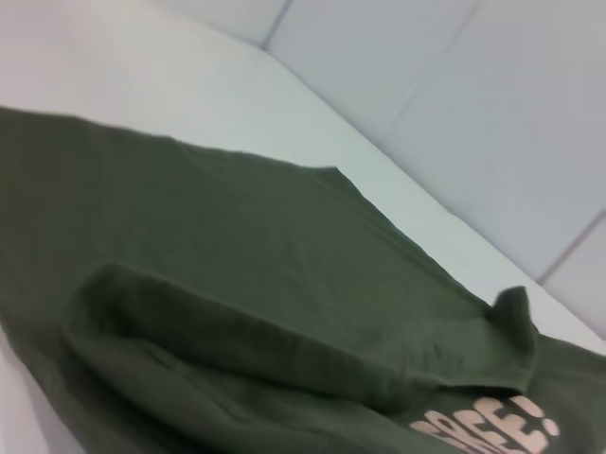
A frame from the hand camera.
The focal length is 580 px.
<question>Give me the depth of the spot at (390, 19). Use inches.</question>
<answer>Its depth is about 42.8 inches.</answer>
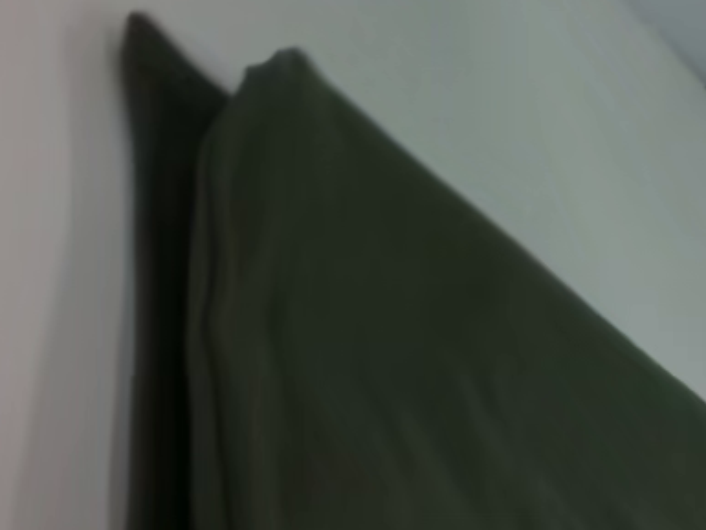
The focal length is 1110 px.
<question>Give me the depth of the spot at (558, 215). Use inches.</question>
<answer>Its depth is about 22.1 inches.</answer>
